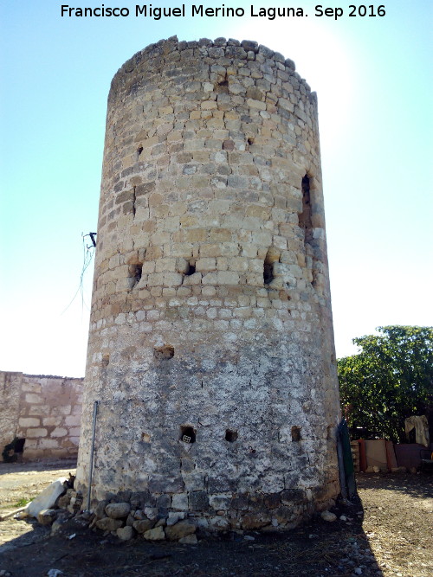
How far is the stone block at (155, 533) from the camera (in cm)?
484.4
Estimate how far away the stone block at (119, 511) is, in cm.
516.4
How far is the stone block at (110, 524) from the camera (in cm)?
509.8
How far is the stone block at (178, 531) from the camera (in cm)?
484.0
